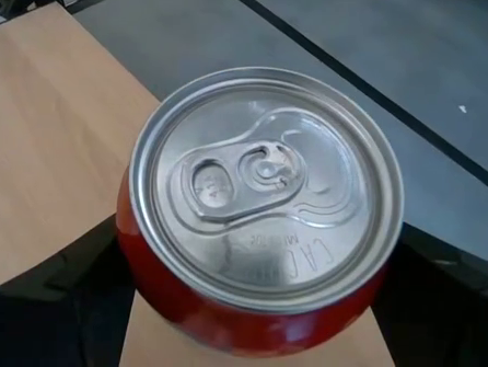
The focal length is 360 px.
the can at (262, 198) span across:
5.5 centimeters.
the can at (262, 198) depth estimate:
7.1 centimeters.
